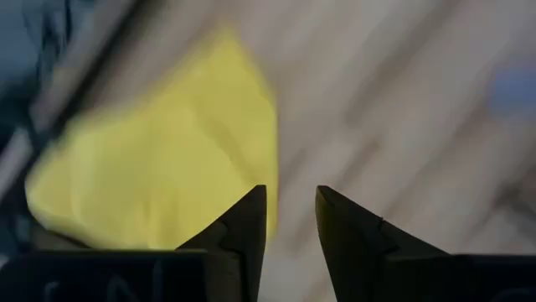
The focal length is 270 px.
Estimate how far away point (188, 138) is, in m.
0.314
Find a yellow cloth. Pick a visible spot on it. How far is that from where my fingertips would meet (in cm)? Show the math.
Where the fingertips would meet: pixel (295, 201), depth ≈ 11.0 cm
Yellow cloth: pixel (149, 168), depth ≈ 32.1 cm
Ahead = object depth − fingertip depth = 32.1 − 11.0 = 21.1 cm
Right of the fingertips ≈ -15.3 cm
Down from the fingertips ≈ -0.2 cm
Distance = √(ahead² + right² + down²) = √(21.1² + (-15.3)² + (-0.2)²) = 26.1 cm
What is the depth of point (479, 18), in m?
0.330
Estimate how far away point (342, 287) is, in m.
0.086
